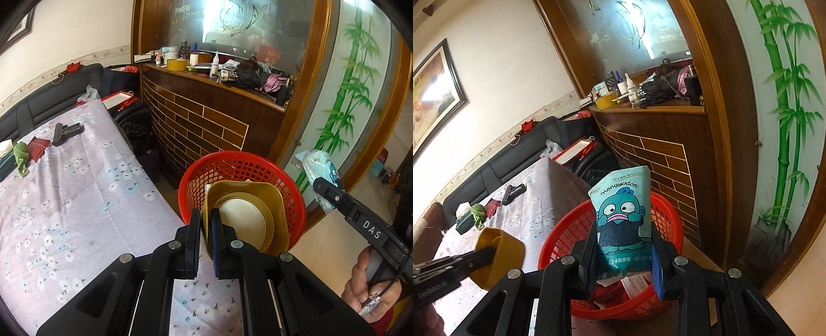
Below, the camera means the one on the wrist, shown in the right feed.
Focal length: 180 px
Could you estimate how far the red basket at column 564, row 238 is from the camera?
I'd say 28.0 centimeters.
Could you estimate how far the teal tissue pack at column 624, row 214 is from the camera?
I'd say 9.8 centimeters.
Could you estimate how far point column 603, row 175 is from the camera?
I'd say 115.7 centimeters.
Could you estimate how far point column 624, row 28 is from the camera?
I'd say 59.0 centimeters.
